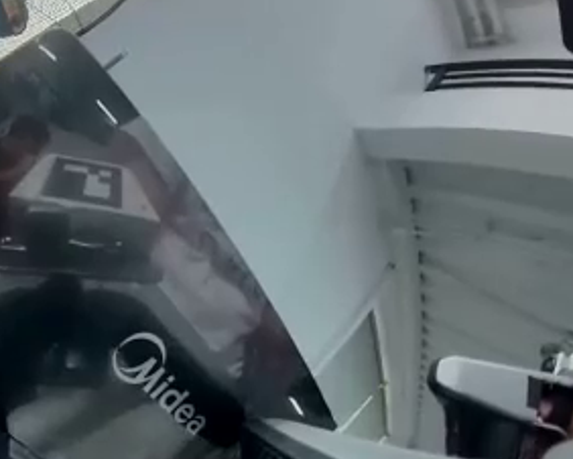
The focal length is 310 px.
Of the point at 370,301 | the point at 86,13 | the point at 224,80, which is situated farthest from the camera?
the point at 370,301

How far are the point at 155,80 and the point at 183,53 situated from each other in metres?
0.178

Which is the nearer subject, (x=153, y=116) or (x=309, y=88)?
(x=153, y=116)

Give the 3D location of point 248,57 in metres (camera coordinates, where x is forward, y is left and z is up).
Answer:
(1.356, 0.117, 0.774)

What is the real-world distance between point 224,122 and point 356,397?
3082mm

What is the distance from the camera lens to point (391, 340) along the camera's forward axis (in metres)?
3.172

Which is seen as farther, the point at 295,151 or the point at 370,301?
the point at 370,301

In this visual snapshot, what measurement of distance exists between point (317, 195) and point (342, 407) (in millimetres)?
2359

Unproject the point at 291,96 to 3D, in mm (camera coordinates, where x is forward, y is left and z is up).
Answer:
(1563, -55, 652)

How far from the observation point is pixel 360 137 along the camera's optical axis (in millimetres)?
2013

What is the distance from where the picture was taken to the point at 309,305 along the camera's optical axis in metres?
1.916

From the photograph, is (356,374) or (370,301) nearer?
(370,301)

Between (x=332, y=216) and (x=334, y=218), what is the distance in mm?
25

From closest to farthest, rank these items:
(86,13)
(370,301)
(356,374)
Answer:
(86,13) < (370,301) < (356,374)

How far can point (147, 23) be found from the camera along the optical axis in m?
1.007

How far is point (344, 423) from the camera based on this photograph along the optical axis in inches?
126.28

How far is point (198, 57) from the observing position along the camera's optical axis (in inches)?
46.36

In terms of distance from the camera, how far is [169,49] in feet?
3.560

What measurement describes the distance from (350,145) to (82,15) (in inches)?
60.72

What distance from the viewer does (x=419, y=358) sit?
3404mm

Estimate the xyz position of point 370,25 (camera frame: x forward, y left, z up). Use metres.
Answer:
(2.033, -0.648, 1.322)

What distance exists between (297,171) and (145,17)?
995 millimetres

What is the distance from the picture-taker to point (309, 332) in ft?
6.482
